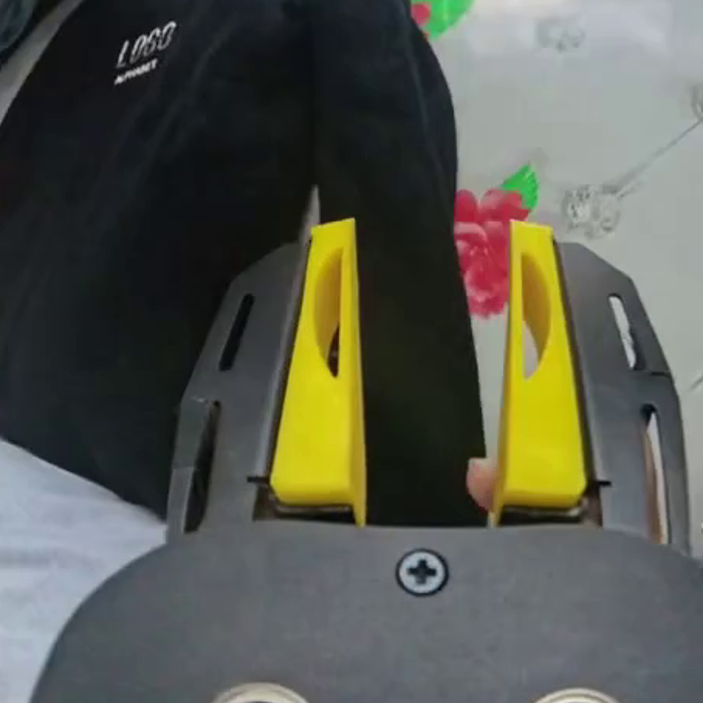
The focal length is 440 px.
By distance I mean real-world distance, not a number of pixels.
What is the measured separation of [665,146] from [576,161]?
0.068 meters

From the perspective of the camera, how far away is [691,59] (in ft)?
0.702

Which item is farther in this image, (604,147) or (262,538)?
(604,147)

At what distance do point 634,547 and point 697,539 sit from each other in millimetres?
271

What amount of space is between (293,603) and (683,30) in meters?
0.415

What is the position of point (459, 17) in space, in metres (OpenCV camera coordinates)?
(0.088, -0.276, 0.285)

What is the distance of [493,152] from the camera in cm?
27.7

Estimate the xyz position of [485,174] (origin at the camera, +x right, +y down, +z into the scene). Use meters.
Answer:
(0.095, -0.122, 0.279)

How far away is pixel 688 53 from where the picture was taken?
0.214 metres

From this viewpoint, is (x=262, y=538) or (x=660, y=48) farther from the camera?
(x=660, y=48)

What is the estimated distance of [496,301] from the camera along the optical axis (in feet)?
0.902

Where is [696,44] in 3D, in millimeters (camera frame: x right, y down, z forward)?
(271, -223, 211)

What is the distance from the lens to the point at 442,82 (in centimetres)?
28.4

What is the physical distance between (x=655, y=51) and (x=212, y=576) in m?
0.392

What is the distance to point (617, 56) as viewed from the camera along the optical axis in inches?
9.34

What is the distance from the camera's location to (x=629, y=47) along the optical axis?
233 mm

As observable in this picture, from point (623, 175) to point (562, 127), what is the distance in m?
0.056

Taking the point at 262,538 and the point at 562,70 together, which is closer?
the point at 262,538

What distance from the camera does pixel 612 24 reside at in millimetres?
236

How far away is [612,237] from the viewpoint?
0.809ft

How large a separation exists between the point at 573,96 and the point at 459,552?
0.324m
